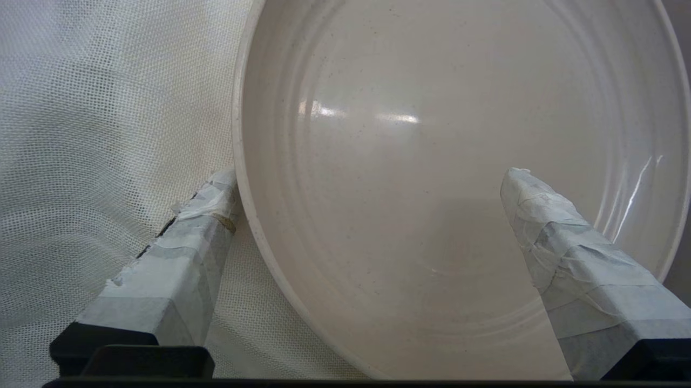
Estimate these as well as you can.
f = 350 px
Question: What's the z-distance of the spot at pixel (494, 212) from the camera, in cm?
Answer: 15.7

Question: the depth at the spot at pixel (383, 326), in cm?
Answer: 13.2

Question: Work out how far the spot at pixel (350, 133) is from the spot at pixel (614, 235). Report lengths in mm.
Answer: 139

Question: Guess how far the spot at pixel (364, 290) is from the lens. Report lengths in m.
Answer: 0.134

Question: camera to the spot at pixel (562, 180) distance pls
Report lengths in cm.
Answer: 17.4

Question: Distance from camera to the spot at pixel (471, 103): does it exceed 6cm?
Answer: yes

